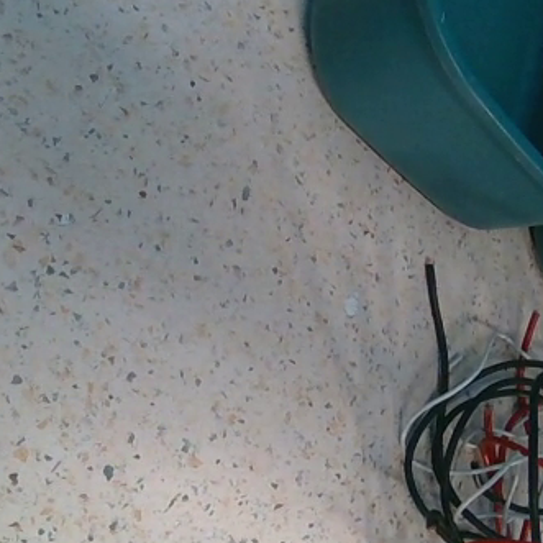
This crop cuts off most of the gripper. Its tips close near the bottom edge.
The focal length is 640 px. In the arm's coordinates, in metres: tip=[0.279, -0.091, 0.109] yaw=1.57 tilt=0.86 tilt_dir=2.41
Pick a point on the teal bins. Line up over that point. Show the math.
Teal bins: pixel (489, 59)
Spot straight below the gripper: (13, 469)
Gap right in the image ≈ 0.228 m
Gap up in the image ≈ 0.186 m
Image right, in the arm's axes = (cos(yaw), sin(yaw)) = (cos(1.57), sin(1.57)) = (0.001, 1.000)
Image up, in the arm's axes = (-sin(yaw), cos(yaw)) = (-1.000, 0.001)
Move = gap right × image right + gap up × image up = 0.228 × (0.001, 1.000) + 0.186 × (-1.000, 0.001) = (-0.186, 0.228) m
Target = tip + move = (0.279, -0.091) + (-0.186, 0.228) = (0.093, 0.137) m
Length of the move = √((-0.186)² + 0.228²) = 0.294 m
Lined up already (within 0.02 m)? 0.294 ≥ 0.02, so no
